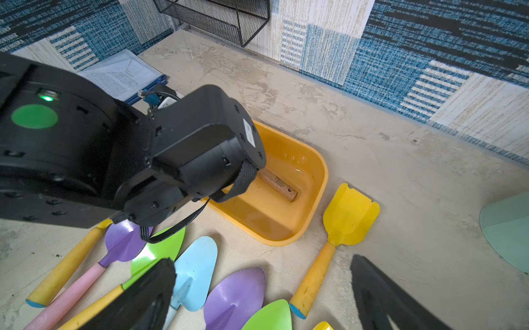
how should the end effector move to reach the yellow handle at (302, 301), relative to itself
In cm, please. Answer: Right by 5.3 cm / down by 17.6 cm / forward by 8.2 cm.
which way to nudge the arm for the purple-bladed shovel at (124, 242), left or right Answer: Left.
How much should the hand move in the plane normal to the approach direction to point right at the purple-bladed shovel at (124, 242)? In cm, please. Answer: Left by 23.3 cm / down by 16.3 cm.
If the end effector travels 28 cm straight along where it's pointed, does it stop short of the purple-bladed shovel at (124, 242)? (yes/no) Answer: No.
